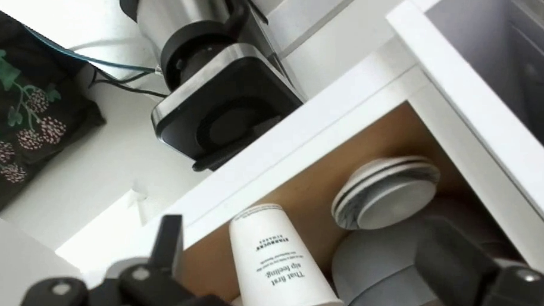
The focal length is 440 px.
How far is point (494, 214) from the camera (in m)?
0.249
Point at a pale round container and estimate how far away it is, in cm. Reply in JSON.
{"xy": [367, 265], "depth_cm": 42.7}
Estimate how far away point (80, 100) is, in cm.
120.0
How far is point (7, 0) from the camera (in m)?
0.713
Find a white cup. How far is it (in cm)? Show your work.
Pixel: (277, 262)
Endpoints: (240, 296), (309, 251)
Size in the image = √((309 − 240)² + (296 − 251)²) = 82 px
Physical size ≈ 6.4 cm
Depth = focal length × physical size ÷ size in the image = 440 × 6.4 ÷ 82 = 34.3 cm
